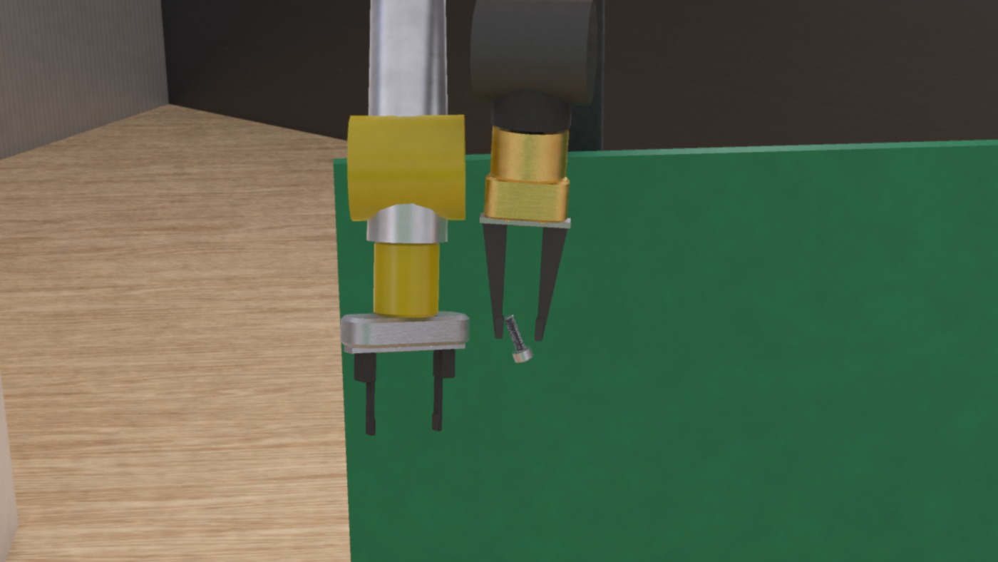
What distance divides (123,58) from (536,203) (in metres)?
5.297

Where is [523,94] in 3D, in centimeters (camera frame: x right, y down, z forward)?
(2.3, -17.1, 167.1)

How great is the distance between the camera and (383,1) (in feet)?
6.084

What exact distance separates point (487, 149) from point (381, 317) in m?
4.478

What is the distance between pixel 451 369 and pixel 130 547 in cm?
225.2

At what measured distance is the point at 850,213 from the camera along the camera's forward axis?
2.060 meters

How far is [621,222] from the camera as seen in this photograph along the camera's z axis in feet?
6.711

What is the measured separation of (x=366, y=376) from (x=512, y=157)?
0.252m

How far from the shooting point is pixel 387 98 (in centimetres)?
176.7

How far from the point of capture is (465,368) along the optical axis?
2.098 m

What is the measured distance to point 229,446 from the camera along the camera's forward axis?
14.087 feet

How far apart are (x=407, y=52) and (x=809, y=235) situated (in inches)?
21.46

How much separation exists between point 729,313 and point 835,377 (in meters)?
0.155

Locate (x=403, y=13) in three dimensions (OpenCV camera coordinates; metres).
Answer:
(-0.096, -0.269, 1.833)

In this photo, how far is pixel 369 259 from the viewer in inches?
80.37

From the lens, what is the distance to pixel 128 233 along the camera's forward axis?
566.1 centimetres

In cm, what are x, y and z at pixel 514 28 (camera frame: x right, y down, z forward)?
(1.4, -22.8, 165.3)

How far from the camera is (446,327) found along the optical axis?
1759mm

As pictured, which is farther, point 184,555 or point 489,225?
point 184,555

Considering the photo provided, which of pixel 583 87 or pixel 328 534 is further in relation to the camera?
pixel 328 534
